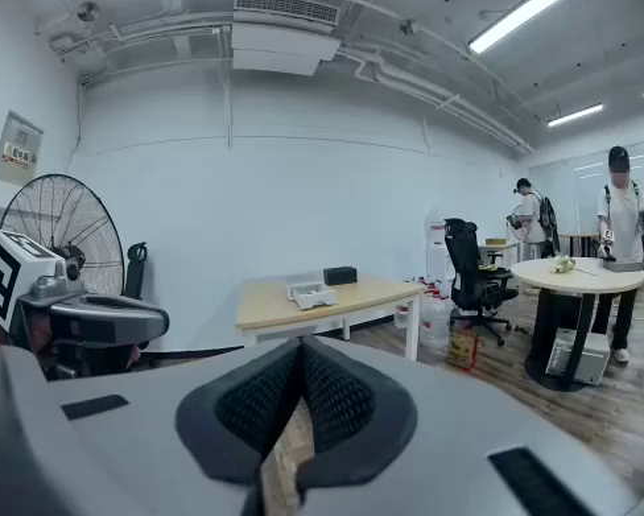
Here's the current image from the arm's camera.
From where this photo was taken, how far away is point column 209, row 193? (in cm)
Around 155.9 centimetres.
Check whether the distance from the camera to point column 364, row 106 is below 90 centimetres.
No.
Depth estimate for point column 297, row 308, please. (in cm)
Around 91.0 centimetres.
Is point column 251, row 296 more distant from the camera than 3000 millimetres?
No.
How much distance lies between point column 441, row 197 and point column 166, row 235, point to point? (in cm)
Around 331.9 centimetres.
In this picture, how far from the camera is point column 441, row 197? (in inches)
Around 99.9 inches.
